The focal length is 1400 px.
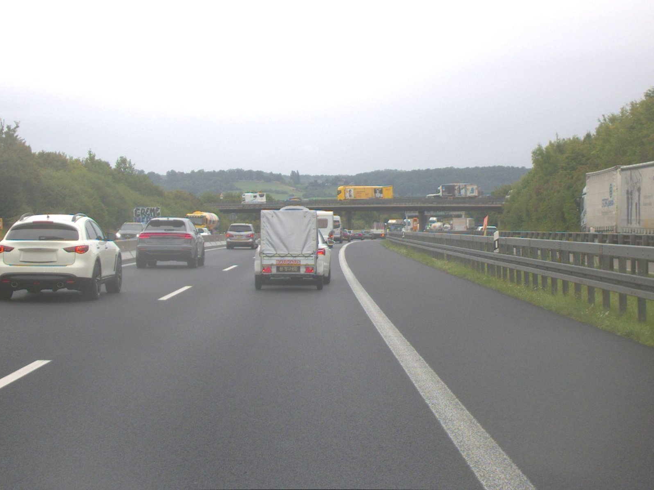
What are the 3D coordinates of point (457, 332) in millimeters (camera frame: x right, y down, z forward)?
(1805, 1214, 19472)

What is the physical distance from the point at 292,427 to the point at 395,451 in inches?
50.5

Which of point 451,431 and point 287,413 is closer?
point 451,431

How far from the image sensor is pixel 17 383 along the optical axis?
12.9 m

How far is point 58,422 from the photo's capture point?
1059 cm

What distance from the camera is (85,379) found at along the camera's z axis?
13439 mm

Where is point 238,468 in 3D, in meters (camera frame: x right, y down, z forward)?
(-0.55, 1.39, 8.75)

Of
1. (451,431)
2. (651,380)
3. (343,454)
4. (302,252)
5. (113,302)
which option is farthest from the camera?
(302,252)

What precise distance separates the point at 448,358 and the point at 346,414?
5.01 metres

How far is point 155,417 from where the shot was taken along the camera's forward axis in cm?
1092

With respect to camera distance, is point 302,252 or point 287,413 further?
point 302,252

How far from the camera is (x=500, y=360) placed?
50.9 ft

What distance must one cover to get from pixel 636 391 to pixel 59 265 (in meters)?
14.7

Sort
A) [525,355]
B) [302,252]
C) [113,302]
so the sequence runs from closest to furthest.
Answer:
[525,355], [113,302], [302,252]

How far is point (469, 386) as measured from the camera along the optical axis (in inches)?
517

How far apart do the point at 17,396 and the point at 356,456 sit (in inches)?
161

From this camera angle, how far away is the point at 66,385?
12.7 meters

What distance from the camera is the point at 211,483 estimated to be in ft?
26.5

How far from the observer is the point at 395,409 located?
11.4 metres

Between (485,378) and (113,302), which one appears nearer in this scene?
(485,378)

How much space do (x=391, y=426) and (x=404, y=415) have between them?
21.4 inches

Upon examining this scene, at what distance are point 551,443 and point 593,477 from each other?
1377mm

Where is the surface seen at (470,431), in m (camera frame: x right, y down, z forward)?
(1.05, 1.36, 10.25)
